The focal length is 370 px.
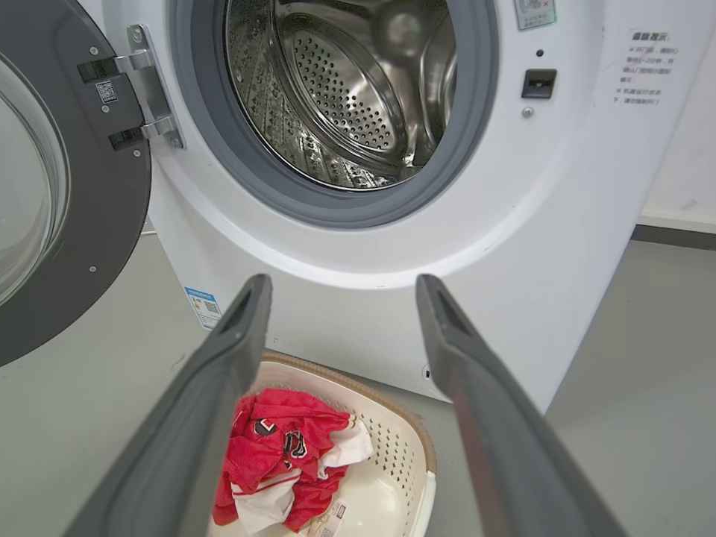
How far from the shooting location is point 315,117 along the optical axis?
0.75 meters

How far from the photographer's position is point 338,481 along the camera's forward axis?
0.50m

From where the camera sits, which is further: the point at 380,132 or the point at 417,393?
the point at 380,132

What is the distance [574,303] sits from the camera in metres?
0.39

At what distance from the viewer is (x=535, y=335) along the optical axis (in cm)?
43.3

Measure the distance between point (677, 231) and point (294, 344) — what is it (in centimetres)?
90.5

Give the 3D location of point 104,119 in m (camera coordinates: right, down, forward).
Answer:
(-0.278, -0.163, 0.380)

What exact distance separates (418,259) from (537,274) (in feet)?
0.41

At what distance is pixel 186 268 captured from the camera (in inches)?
23.88

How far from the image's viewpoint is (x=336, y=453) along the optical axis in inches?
19.10

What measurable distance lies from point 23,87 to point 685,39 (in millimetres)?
529

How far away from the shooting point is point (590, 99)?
28.0 centimetres

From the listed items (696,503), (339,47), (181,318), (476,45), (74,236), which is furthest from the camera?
(181,318)

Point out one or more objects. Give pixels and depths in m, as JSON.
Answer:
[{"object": "door", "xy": [107, 224], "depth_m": 0.417}]

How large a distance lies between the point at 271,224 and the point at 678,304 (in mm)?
807

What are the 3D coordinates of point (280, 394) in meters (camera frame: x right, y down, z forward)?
(-0.102, 0.164, 0.474)

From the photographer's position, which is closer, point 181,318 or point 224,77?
point 224,77

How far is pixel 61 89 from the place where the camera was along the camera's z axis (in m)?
0.34
